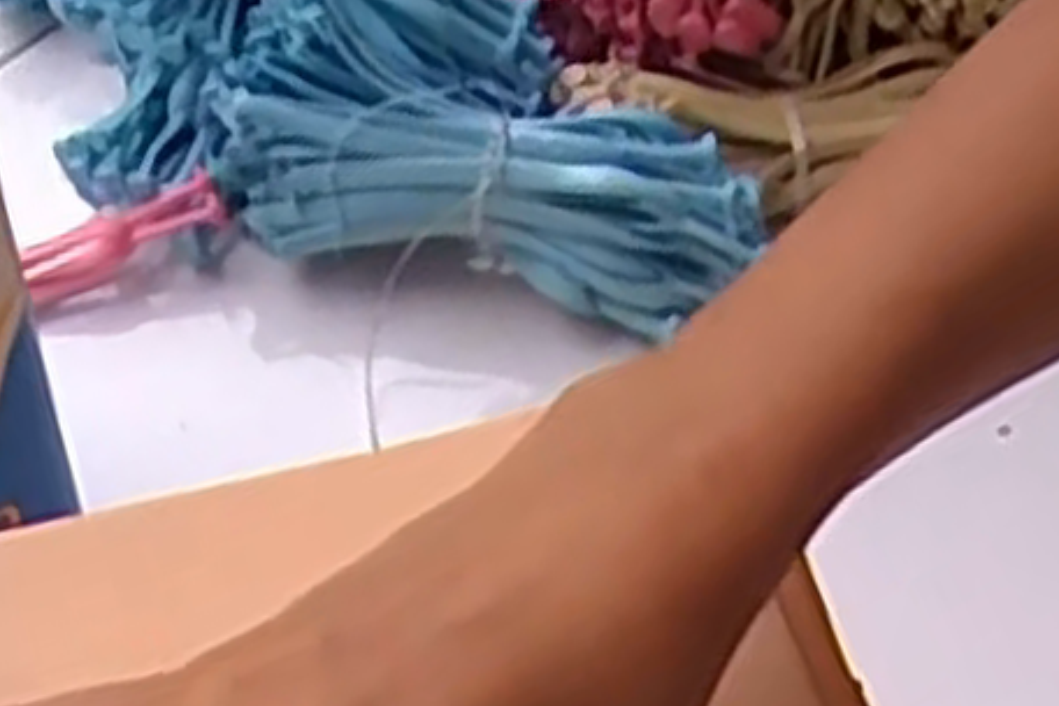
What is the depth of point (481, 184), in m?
0.668
